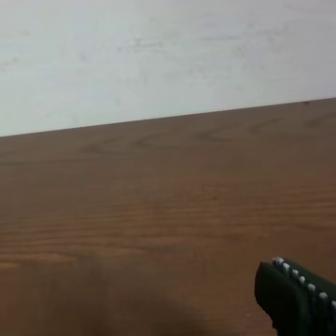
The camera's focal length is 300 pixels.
**Question:** What's the distance to the white wall at x=119, y=56 from the camera position? (in millimeters) A rough figure will do.
**Answer:** 541mm

**Question:** Point x=225, y=120 is it farther from camera than point x=176, y=171?
**Answer:** Yep

**Question:** Could you estimate how far point x=115, y=287 is from the camera? (in millimeters) A rough figure will do.
**Answer:** 280mm

**Question:** please estimate depth for point x=37, y=284
(in millimeters) A rough figure will do.
**Answer:** 280mm

**Question:** dist point x=115, y=287 to the white wall at x=119, y=56? (in millimeters) A rough figure will do.
**Answer:** 410mm

**Question:** Which sits closer to the camera, point x=1, y=246 or point x=58, y=79, in this frame?
**Answer:** Point x=1, y=246

